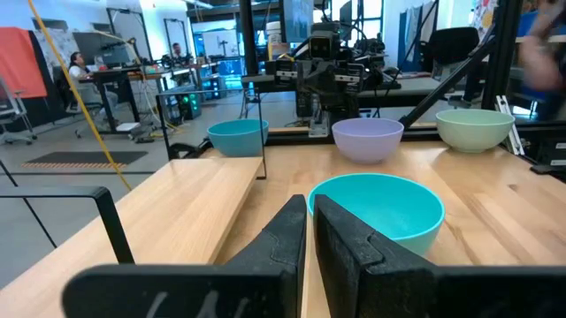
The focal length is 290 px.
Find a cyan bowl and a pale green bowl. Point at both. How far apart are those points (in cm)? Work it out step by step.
Cyan bowl: at (234, 135), depth ≈ 63.3 cm
Pale green bowl: at (474, 129), depth ≈ 59.3 cm
Difference in the image plane ≈ 50.7 cm
Depth difference = 63.3 - 59.3 = 4.0 cm
Distance = sqrt(difference in the image plane^2 + depth difference^2) = sqrt(50.7^2 + 4.0^2) = 50.9 cm
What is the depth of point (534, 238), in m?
0.354
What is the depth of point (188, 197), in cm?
44.2
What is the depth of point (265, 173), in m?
0.601
